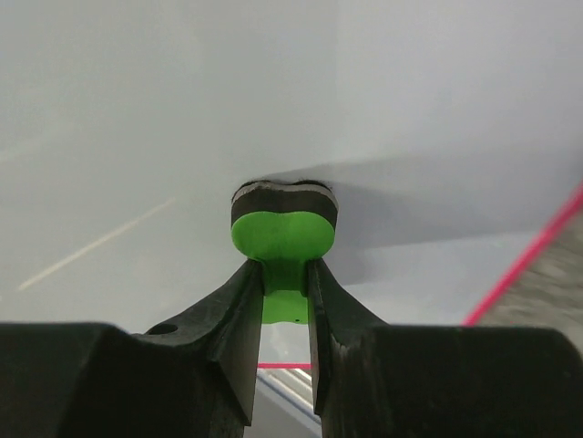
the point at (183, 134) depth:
13.5 cm
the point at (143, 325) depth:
20.5 cm
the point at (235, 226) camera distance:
12.8 cm
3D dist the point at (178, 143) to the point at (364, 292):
11.5 cm
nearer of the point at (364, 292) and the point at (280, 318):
the point at (280, 318)
